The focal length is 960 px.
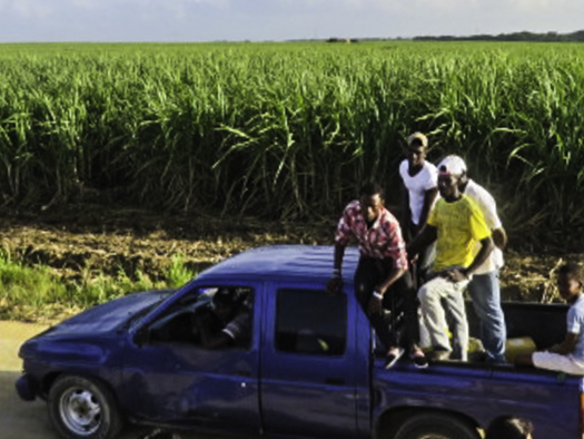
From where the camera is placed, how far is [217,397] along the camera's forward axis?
709 centimetres

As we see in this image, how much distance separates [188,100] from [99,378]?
7.99m

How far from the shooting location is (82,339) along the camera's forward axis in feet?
24.7

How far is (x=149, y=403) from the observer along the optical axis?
7.34m

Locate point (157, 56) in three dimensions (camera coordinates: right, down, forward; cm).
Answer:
(-330, -402, 2397)

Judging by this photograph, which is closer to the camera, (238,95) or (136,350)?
(136,350)

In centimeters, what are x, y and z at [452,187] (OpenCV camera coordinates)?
(121, -24, 714)

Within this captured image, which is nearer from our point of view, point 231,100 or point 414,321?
point 414,321

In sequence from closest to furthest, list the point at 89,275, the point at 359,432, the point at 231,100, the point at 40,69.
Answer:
the point at 359,432 → the point at 89,275 → the point at 231,100 → the point at 40,69

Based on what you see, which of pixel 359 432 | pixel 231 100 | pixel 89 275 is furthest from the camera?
pixel 231 100

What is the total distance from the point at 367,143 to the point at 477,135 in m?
1.56

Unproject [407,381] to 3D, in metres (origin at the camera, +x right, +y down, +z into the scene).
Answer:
(0.79, 1.11, 6.49)

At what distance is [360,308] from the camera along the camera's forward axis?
6742mm

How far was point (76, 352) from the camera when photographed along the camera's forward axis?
748 centimetres

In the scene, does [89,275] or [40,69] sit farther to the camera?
[40,69]

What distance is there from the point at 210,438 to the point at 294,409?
41.4 inches

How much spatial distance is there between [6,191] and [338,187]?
574 cm

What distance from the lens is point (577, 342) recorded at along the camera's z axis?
20.1 ft

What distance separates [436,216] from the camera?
7309 mm

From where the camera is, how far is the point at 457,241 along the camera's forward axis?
7232mm

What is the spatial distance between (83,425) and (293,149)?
6.94 meters

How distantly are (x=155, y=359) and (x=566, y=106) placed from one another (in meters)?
7.44

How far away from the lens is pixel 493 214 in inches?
287
